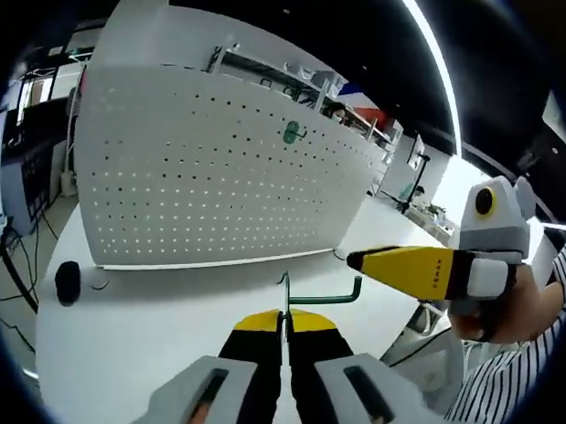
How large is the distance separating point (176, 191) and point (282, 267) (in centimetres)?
32.4

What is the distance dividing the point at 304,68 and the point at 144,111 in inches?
108.91

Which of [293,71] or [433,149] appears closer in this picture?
[293,71]

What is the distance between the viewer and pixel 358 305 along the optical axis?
1.432ft

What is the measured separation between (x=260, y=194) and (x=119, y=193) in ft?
0.869

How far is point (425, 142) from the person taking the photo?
4.146 m

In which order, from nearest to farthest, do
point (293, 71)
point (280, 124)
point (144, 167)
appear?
point (144, 167), point (280, 124), point (293, 71)

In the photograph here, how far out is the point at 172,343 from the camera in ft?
0.716

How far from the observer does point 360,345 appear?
0.318 m

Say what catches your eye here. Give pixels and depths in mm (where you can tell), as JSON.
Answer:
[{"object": "hook assembly", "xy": [322, 300]}, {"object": "green plate", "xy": [290, 132], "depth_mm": 338}, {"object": "white pegboard", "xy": [216, 185], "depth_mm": 320}]

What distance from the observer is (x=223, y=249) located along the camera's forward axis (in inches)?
15.91

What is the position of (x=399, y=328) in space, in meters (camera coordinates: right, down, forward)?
(0.315, 0.311, 0.382)

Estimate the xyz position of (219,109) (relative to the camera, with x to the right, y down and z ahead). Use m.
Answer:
(-0.095, -0.157, 0.254)

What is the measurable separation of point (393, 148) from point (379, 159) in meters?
4.615

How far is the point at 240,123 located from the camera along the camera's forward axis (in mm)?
284

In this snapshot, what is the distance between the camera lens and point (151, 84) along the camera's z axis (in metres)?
0.178

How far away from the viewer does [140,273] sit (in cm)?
30.3

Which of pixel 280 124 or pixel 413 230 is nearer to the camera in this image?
pixel 280 124
